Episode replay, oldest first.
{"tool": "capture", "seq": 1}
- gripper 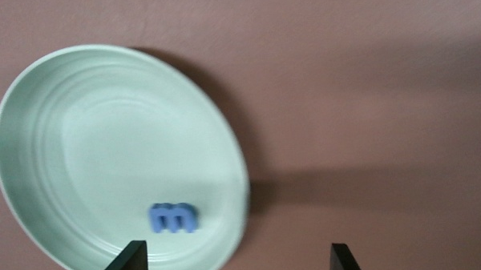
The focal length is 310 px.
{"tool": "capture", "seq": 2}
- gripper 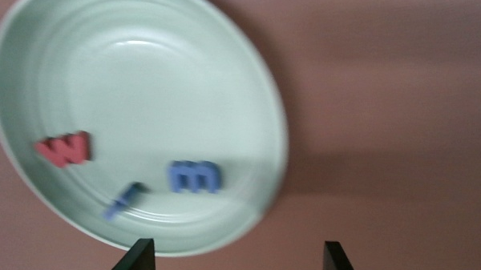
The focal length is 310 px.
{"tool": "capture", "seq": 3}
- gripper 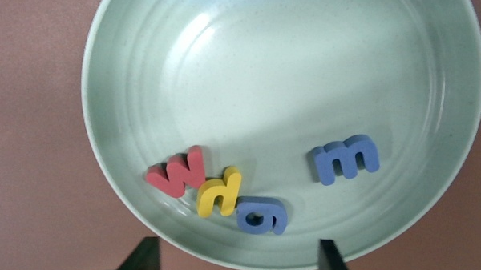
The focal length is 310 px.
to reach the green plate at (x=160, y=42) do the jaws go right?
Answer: no
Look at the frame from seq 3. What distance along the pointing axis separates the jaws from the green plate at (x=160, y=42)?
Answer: 0.3 inches
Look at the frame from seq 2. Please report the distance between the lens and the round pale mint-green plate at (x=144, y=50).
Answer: 8.0 inches
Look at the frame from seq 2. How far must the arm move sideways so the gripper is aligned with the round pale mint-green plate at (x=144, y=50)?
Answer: left: 2.5 inches
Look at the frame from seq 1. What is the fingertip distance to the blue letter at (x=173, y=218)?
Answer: 4.0 inches
